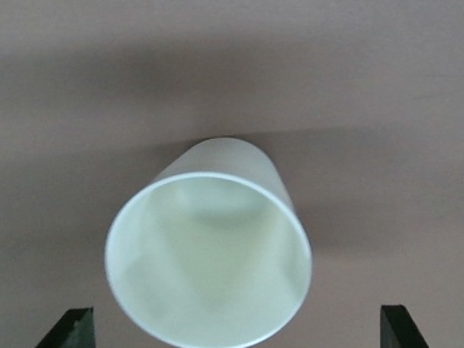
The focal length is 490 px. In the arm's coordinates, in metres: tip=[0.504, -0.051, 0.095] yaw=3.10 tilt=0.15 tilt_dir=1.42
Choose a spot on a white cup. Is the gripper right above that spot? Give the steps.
White cup: at (209, 250)
Spot straight below the gripper: (249, 203)
Gap right in the image ~ -0.019 m
Gap up in the image ~ -0.017 m
Image right, in the arm's axes = (cos(yaw), sin(yaw)) = (cos(3.10), sin(3.10)) = (-0.999, 0.042)
Image up, in the arm's axes = (-sin(yaw), cos(yaw)) = (-0.042, -0.999)
Move = gap right * image right + gap up * image up = -0.019 * (-0.999, 0.042) + (-0.017) * (-0.042, -0.999) = (0.020, 0.016) m
Goal = tip + move = (0.504, -0.051) + (0.020, 0.016) = (0.524, -0.035) m
Distance to move = sqrt(0.020**2 + 0.016**2) = 0.026 m
Lined up (within 0.02 m)? 0.026 >= 0.02, so no
